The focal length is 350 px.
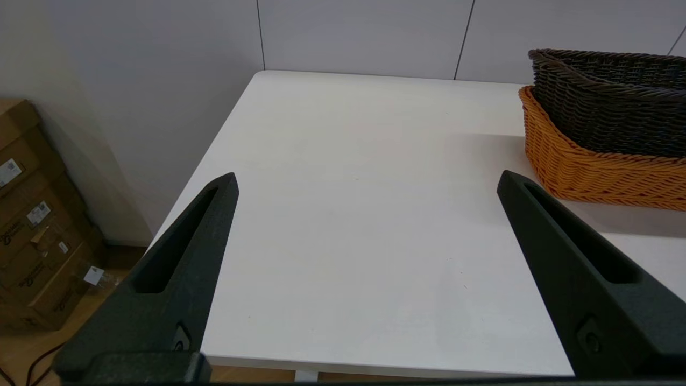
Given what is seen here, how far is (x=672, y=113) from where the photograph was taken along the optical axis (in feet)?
1.164

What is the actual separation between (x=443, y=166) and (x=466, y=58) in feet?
1.060

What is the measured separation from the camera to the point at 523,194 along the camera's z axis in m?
0.108

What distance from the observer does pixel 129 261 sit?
3.866ft

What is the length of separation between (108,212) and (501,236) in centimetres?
114.9

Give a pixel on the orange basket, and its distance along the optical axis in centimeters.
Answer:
(596, 170), 39.8 centimeters

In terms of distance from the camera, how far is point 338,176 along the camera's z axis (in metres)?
0.456

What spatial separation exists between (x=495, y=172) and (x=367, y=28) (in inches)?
14.61

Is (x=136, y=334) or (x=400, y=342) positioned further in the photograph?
(x=400, y=342)

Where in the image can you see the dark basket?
(611, 106)

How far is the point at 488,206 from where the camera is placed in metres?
0.423

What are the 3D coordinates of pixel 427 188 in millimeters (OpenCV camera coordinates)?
(109, -6, 446)

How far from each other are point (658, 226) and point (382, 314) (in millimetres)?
363

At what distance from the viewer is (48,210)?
0.938m

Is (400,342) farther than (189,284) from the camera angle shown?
Yes

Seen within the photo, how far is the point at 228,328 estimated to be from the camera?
29.2cm

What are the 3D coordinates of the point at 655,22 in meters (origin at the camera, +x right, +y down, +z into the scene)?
(0.574, -0.313, 0.630)

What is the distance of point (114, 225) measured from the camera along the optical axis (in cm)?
112.5

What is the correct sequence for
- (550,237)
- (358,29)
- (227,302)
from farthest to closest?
1. (358,29)
2. (227,302)
3. (550,237)
